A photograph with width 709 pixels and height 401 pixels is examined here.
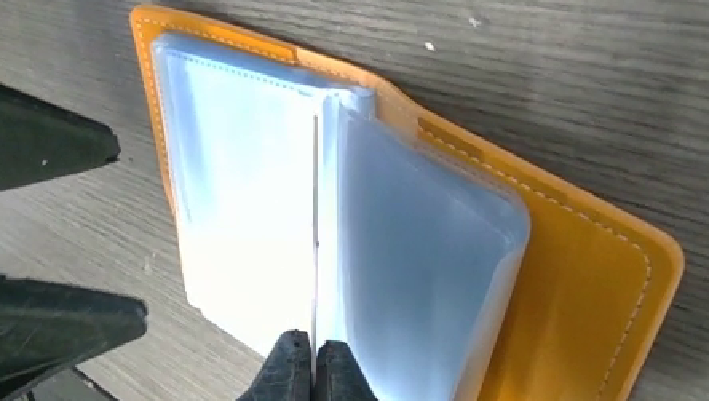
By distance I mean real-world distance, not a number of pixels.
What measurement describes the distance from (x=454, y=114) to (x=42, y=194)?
0.24 meters

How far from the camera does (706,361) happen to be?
13.4 centimetres

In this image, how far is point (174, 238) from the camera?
0.831 ft

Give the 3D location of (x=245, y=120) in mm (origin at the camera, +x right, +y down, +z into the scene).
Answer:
(-28, -20, 178)

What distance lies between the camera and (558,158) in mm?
139

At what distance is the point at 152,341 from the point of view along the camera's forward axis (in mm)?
305

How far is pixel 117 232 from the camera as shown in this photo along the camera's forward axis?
0.923ft

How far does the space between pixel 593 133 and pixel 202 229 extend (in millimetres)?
124

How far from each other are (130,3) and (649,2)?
15.1 cm

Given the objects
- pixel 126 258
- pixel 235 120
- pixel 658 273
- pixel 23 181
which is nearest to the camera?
pixel 658 273

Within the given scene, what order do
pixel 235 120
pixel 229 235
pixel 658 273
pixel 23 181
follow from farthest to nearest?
1. pixel 23 181
2. pixel 229 235
3. pixel 235 120
4. pixel 658 273

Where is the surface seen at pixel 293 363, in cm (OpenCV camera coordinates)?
(-1.1, 2.8, 11.6)

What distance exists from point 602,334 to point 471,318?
0.02 metres

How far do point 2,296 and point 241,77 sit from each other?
78 mm

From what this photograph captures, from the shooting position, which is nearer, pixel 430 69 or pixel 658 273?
pixel 658 273

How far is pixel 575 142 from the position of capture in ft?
0.44

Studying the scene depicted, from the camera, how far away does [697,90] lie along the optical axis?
0.12m

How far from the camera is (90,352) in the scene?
0.18 meters

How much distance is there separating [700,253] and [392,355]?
0.216ft

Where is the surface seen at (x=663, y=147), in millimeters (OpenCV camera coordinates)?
(54, -9, 125)

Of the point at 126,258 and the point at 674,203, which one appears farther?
the point at 126,258

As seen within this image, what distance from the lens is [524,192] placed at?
4.87 inches

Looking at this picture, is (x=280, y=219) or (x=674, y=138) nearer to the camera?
(x=674, y=138)
